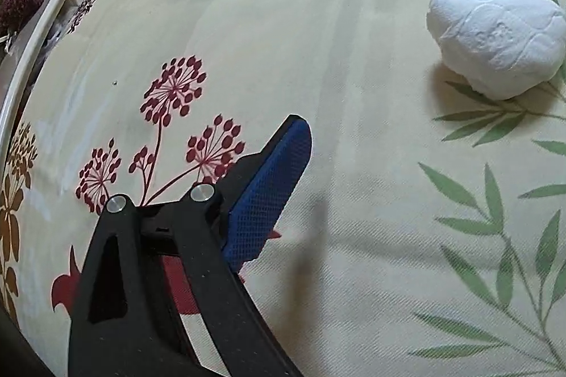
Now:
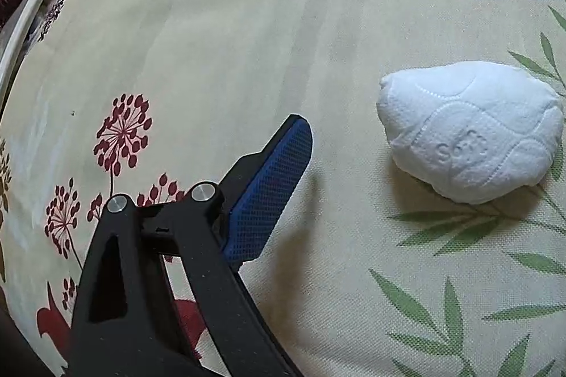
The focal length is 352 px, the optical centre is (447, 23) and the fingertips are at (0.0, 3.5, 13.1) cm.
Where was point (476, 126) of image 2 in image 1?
[504, 20]
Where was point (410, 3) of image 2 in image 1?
out of view
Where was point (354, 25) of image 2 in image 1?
out of view
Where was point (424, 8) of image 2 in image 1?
out of view
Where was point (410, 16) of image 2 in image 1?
out of view
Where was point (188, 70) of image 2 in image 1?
[242, 30]
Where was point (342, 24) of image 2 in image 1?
out of view
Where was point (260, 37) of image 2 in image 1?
[312, 0]
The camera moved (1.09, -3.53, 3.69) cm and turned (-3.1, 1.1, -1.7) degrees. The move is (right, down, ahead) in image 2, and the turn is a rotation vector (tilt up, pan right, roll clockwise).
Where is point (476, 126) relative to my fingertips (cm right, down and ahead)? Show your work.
Same point in image 1: (504, 20)
Lens distortion: small
Without the rotation = (504, 20) rotated by (3.1, -1.1, 1.7) degrees = (498, 3)
Disparity in y = 3 - 126 = -123 px
Pixels from centre = 3 - 23 = -20 px
Depth = (focal length * move down - pixels from centre * move ahead) / disparity = (352 * (-3.53) - (-20) * 3.69) / (-123) = (-1242.56 - (-73.8)) / (-123) = -1168.76 / (-123) = 9.5 cm
Right of the camera = (x - centre x) * depth / focal length = (476 - 447) * 9.5 / 352 = 0.8 cm
Down from the camera = (y - centre y) * depth / focal length = (126 - 23) * 9.5 / 352 = 2.8 cm
From the fingertips = (right, down, depth) - fingertips = (0.8, 2.8, 9.5) - (0.0, 3.5, 13.1) = (0.8, -0.7, -3.6) cm
Between the fingers? maybe
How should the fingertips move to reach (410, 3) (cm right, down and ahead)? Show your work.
Same point in image 1: out of view, so can't triangulate
Estimated depth ≈ 17.1 cm
Right of the camera = (x - centre x) * depth / focal length = (410 - 447) * 17.1 / 352 = -1.8 cm
Down from the camera = (y - centre y) * depth / focal length = (3 - 23) * 17.1 / 352 = -1.0 cm
From the fingertips = (right, down, depth) - fingertips = (-1.8, -1.0, 17.1) - (0.0, 3.5, 13.1) = (-1.8, -4.5, 4.0) cm
Between the fingers? no
